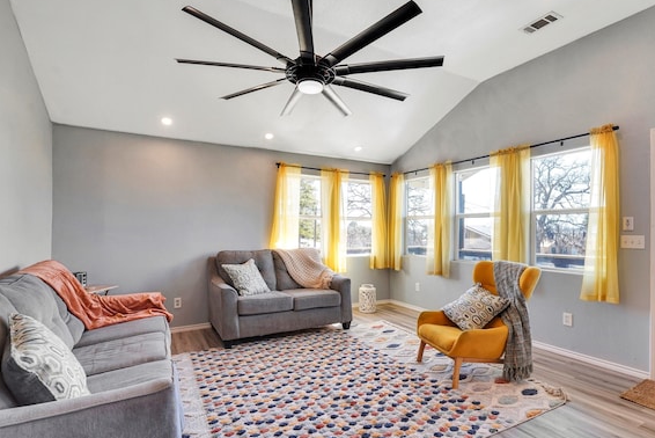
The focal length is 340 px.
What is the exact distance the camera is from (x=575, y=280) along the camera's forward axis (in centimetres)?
328

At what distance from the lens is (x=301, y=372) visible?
2.90 meters

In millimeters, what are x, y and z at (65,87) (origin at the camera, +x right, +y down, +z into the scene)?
(-2481, -1240, 3327)

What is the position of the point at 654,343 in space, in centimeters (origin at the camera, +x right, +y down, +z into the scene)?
(268, 102, 274)

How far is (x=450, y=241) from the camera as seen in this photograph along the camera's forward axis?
4.59 m

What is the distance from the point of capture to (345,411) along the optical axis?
2265mm

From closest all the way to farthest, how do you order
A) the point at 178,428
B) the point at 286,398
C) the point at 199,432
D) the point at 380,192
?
the point at 178,428 < the point at 199,432 < the point at 286,398 < the point at 380,192

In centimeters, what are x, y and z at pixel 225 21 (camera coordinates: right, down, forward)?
(-85, -164, 293)

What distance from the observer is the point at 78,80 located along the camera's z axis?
328 centimetres

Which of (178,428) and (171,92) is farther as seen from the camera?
(171,92)

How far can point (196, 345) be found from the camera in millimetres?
3616

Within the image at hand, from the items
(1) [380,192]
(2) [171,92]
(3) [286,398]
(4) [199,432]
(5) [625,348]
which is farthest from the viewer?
(1) [380,192]

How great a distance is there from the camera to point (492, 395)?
2.47 m

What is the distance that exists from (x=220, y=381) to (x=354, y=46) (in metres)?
2.61

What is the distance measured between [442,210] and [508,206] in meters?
0.95

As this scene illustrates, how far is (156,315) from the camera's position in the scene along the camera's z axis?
2903 millimetres

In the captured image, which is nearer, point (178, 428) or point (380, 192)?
point (178, 428)

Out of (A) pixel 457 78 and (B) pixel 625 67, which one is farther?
(A) pixel 457 78

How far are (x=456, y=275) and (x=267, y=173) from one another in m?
2.91

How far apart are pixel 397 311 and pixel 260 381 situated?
9.43ft

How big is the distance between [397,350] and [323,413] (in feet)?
4.54

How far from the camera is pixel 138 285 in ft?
13.1

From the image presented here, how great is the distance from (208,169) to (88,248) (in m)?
1.60
